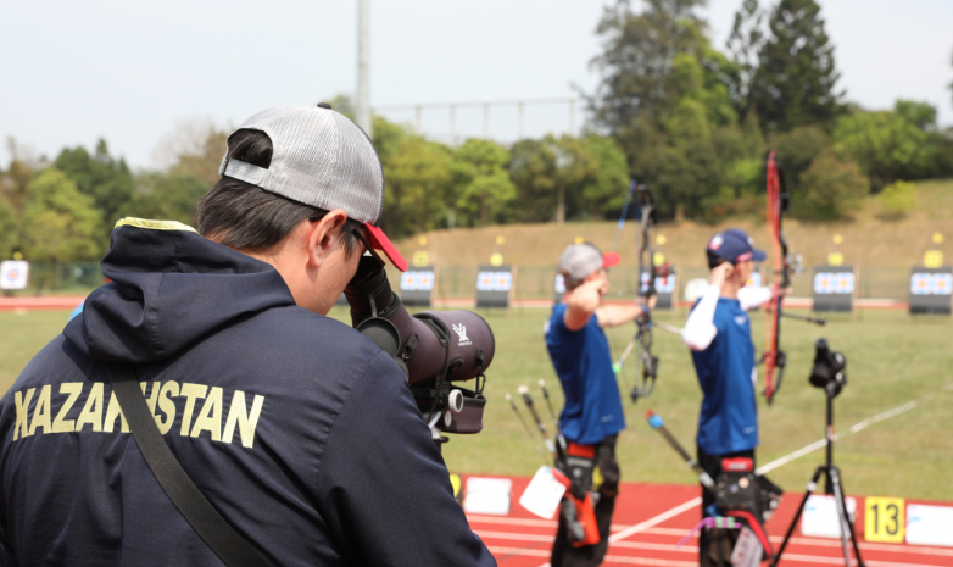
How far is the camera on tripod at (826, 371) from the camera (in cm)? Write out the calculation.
Opposite edges: (824, 338), (816, 386)
True span ≈ 27.8 cm
Span in pixels = √((824 - 816)² + (386 - 338)²) = 49 px
Focal length ≈ 810 px
Depth = focal length × true span / span in pixels = 810 × 27.8 / 49 = 459.6 cm
